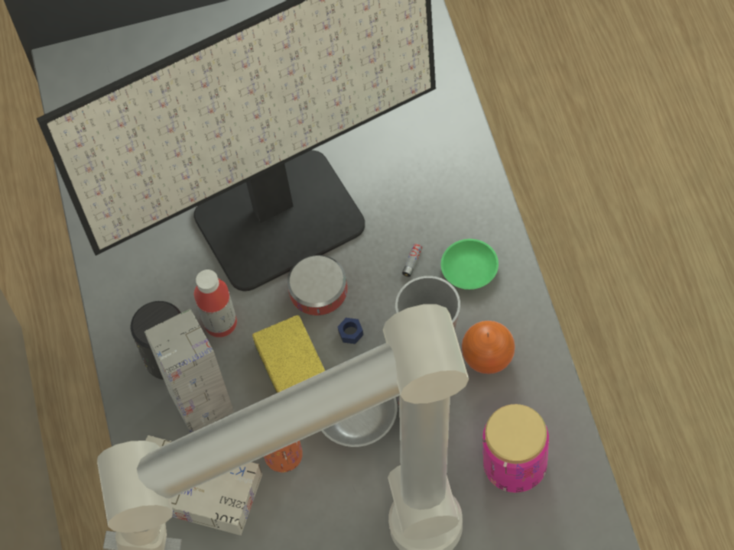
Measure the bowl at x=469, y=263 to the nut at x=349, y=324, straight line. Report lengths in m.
~0.20 metres
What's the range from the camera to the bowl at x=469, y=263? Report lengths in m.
2.48 metres.
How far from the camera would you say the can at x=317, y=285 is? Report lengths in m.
I'd say 2.44 metres.
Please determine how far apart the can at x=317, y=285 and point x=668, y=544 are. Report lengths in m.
That's roughly 1.09 metres.
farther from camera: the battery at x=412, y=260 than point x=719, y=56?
nope
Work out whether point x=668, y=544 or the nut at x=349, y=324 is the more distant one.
Point x=668, y=544 is farther.
